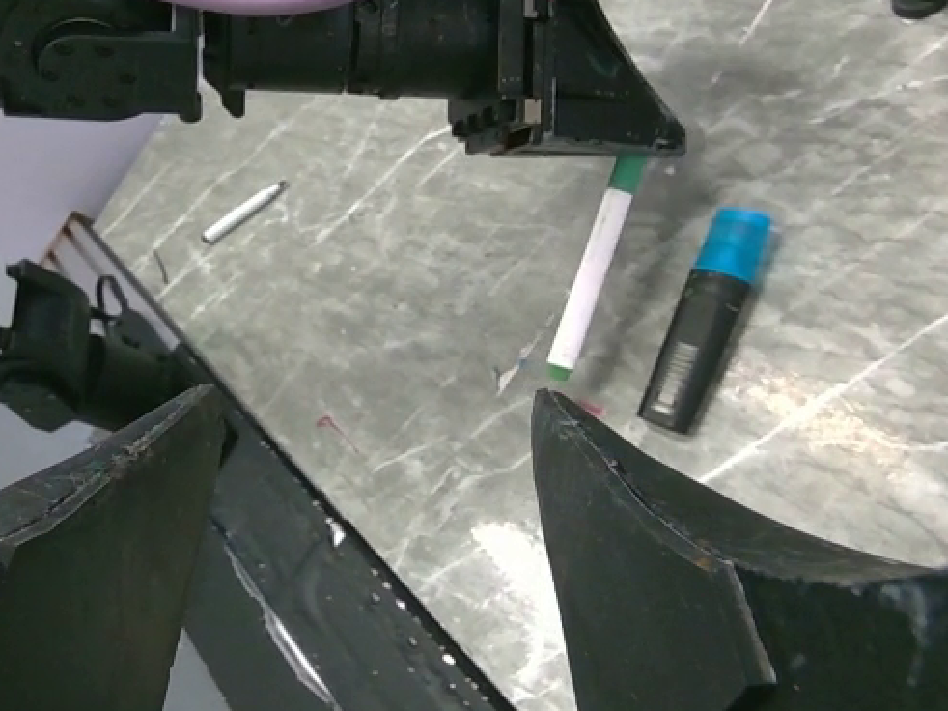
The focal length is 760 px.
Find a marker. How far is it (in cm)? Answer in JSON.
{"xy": [626, 174], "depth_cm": 34.4}
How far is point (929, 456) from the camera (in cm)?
28.2
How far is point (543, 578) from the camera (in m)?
0.35
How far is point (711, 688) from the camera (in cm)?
6.2
